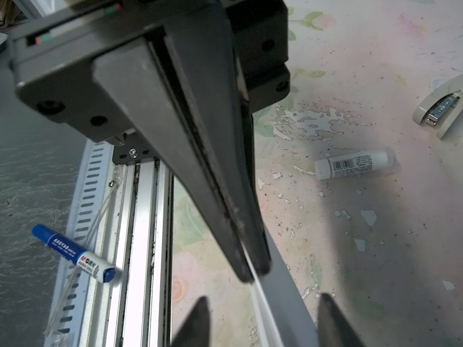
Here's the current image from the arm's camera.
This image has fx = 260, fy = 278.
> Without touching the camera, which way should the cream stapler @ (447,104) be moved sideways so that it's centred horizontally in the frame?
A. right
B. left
B. left
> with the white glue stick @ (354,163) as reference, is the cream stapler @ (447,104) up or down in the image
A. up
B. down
A. up
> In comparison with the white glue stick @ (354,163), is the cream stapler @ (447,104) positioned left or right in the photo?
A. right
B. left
A. right
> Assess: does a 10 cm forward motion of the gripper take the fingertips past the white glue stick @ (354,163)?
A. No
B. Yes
A. No
